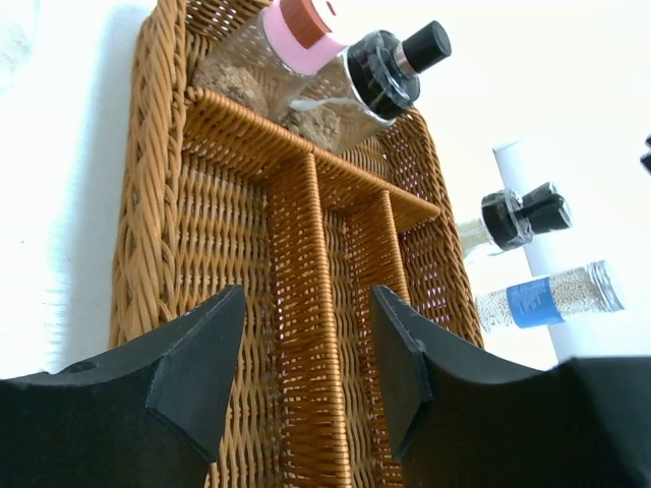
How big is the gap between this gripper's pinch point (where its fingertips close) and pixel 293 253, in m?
0.109

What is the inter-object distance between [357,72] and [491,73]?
478 millimetres

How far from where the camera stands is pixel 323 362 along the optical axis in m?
0.220

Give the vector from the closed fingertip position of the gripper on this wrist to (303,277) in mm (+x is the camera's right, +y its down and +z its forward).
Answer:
(-4, 0, 95)

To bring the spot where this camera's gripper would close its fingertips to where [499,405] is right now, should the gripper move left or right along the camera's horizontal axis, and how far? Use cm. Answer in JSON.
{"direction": "right", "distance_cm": 2.6}

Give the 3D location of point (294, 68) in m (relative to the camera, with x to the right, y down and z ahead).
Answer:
(-0.014, -0.109, 0.238)

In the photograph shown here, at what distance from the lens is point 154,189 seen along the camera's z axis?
172 millimetres

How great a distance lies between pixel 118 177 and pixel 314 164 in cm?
12.1

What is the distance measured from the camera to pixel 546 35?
22.36 inches

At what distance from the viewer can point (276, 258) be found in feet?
0.889

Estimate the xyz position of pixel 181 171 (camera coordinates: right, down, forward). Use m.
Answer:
(-0.086, -0.050, 0.250)

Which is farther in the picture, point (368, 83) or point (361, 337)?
point (361, 337)

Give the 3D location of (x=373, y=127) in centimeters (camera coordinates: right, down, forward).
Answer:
(4.1, -9.0, 29.3)

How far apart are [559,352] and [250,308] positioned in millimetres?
700

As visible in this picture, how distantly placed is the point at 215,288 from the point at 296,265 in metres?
0.052

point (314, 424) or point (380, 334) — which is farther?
point (314, 424)

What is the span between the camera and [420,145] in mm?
416

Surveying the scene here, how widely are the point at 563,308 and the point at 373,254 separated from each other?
27.2 cm

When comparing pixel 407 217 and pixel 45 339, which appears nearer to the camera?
pixel 45 339

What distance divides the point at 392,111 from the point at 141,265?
19.9 cm

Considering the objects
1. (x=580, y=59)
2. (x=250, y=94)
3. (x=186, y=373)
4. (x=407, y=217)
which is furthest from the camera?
(x=580, y=59)

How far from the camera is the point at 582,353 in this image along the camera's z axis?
702 mm

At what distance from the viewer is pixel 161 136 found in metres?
0.183

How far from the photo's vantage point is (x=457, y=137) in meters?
0.685

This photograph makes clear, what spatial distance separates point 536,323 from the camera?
47.0 centimetres

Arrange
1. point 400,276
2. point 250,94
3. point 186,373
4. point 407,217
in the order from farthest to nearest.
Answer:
point 407,217, point 400,276, point 250,94, point 186,373

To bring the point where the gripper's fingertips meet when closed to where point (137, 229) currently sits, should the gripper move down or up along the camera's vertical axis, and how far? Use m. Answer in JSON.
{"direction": "up", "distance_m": 0.025}
